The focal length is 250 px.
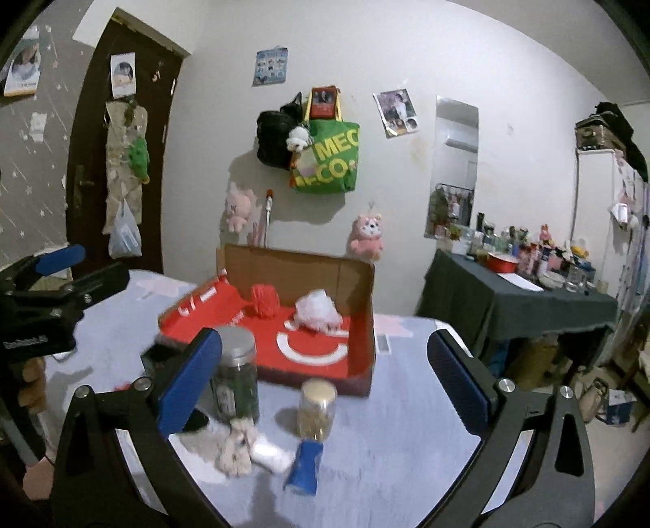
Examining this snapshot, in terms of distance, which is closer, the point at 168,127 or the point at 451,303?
the point at 451,303

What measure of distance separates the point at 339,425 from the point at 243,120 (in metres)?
1.542

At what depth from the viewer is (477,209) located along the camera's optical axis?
1.272 metres

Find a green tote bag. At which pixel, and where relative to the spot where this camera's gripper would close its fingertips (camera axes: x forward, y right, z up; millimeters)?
(330, 159), offset (982, 35, 507)

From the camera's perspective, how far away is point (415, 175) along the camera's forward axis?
127.2cm

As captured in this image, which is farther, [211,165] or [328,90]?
[211,165]

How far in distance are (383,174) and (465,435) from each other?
4.185ft

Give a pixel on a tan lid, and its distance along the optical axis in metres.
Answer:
(319, 389), 0.245 metres

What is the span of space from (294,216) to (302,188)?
22.9 centimetres

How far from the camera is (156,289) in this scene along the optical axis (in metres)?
0.558

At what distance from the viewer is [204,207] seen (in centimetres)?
144.8

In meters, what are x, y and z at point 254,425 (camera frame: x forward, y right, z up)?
(0.255, -0.085, -0.206)

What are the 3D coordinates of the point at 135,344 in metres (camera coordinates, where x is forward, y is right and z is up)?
(0.343, -0.341, -0.155)

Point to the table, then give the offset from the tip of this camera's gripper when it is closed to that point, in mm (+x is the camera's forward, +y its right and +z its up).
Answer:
[406, 446], offset (103, 102, -195)

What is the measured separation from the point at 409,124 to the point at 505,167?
680 millimetres

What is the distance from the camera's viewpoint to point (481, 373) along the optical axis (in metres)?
0.069

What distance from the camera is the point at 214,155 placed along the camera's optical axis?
1356mm

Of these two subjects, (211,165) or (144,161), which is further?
(211,165)

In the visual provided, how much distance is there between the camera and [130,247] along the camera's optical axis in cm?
105.8

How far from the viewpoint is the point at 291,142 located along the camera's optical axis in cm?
106.9
